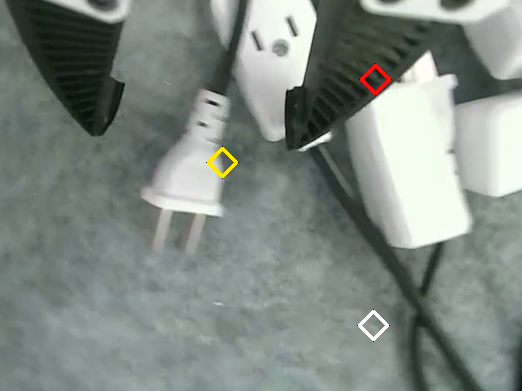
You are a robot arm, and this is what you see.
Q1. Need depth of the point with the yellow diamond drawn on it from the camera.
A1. 143 mm

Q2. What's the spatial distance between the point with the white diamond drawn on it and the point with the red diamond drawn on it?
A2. 92 mm

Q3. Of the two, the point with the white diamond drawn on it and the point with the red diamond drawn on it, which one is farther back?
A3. the point with the white diamond drawn on it

